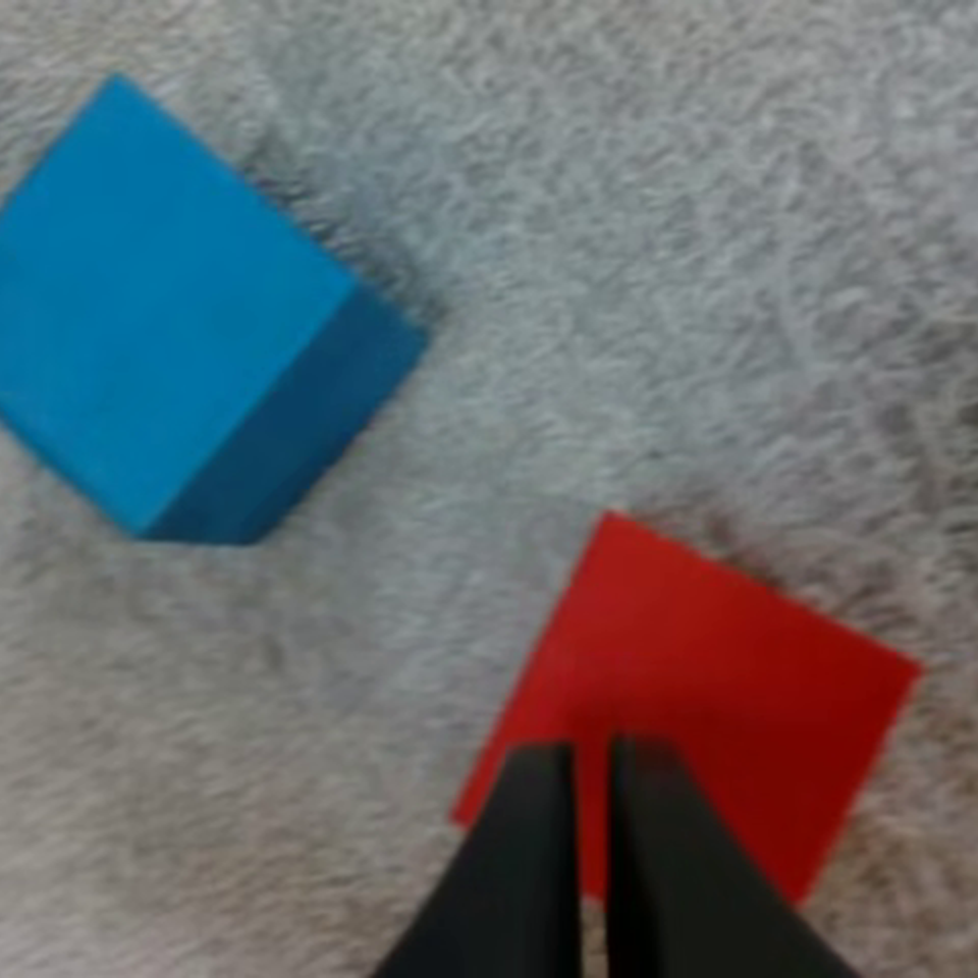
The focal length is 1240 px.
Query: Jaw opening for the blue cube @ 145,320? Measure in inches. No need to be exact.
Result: around 2 inches
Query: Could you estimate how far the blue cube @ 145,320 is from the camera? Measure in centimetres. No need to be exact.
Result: around 14 centimetres
